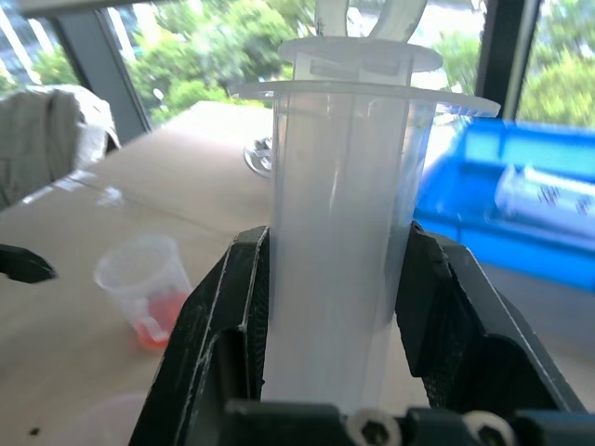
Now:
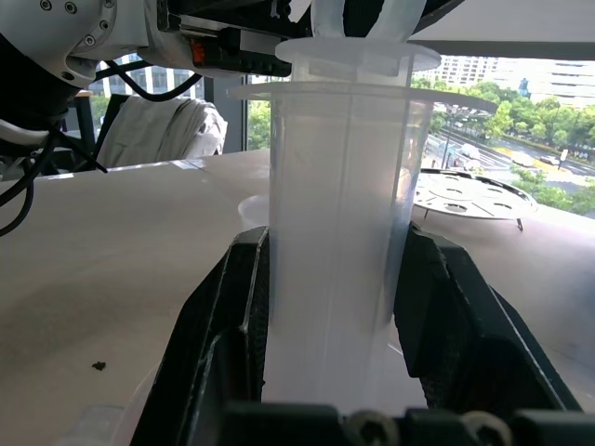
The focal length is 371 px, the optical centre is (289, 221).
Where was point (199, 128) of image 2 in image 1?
[78, 118]
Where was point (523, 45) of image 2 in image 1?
out of view
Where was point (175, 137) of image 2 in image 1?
[58, 135]
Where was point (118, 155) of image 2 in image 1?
[7, 172]
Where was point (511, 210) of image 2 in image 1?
hidden
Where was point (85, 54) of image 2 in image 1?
out of view
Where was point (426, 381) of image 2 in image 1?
on the gripper
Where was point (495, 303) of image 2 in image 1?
on the gripper
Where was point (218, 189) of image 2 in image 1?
[105, 208]
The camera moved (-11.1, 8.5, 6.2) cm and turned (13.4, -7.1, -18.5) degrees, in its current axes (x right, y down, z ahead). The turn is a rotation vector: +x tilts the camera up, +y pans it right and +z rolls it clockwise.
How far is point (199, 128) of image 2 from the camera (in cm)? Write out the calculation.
Match in image 1: (78, 118)
Lens distortion: small
Corrected for the turn = (78, 118) rotated by (-13.4, 7.1, 18.5) degrees = (169, 161)
Shift in y = 161 - 128 = 33 px
Pixels from centre = 161 - 221 = -60 px
Depth = (focal length · move down - pixels from centre · move ahead) / shift = (371 · 8.5 - (-60) · 6.2) / 33 = (3153.5 - (-372)) / 33 = 3525.5 / 33 = 106.8 cm
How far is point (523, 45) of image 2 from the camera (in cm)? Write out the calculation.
Match in image 1: out of view, so can't triangulate
Depth by eye ≈ 64.6 cm
